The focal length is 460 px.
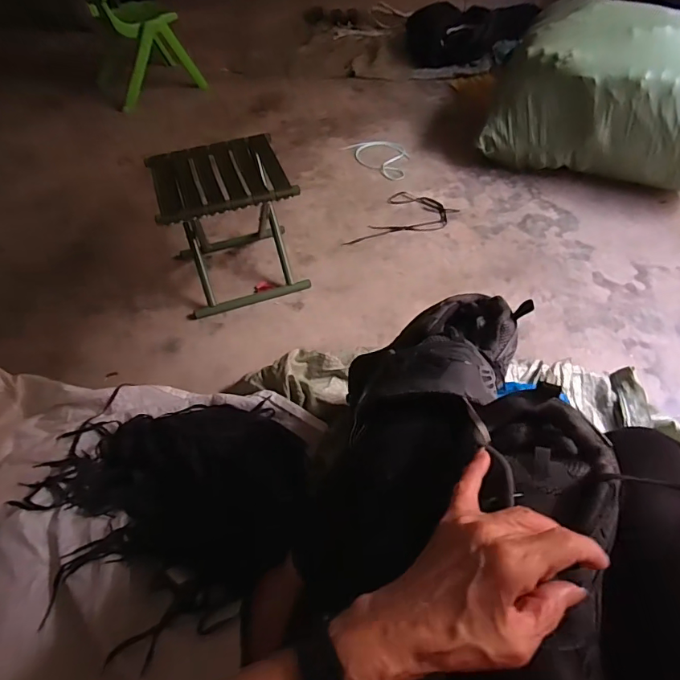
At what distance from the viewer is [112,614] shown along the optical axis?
27.29 inches

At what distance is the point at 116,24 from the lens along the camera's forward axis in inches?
73.31

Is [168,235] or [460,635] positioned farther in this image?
[168,235]

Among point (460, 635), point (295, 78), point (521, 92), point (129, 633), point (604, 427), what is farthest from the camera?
point (295, 78)

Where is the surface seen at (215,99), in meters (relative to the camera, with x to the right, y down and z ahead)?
(-0.542, -1.043, 2.010)

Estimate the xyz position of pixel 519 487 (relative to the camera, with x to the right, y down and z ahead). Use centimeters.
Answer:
(13.4, 11.0, 34.6)

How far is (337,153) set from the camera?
1.736m

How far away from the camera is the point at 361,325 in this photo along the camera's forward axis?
1146mm

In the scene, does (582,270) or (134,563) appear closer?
(134,563)

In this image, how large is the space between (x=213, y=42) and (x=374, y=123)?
1.174 m

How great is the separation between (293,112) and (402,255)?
3.408 ft

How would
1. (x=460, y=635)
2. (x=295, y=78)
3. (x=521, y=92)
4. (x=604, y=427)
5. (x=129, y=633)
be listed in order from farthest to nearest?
(x=295, y=78), (x=521, y=92), (x=604, y=427), (x=129, y=633), (x=460, y=635)

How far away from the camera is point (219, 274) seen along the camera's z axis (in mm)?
1311

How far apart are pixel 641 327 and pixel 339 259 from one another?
79.3cm

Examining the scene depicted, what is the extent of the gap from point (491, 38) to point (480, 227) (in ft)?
4.553

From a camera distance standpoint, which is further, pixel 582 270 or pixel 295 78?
pixel 295 78

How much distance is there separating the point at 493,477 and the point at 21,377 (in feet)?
3.513

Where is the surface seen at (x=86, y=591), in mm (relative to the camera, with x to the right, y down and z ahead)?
(-393, 389, 719)

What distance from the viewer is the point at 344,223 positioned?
1436 mm

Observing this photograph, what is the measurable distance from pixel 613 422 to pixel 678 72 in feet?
3.235

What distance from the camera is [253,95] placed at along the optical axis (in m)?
2.006

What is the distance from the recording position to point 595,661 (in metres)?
0.329

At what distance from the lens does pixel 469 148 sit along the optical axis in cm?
167.9
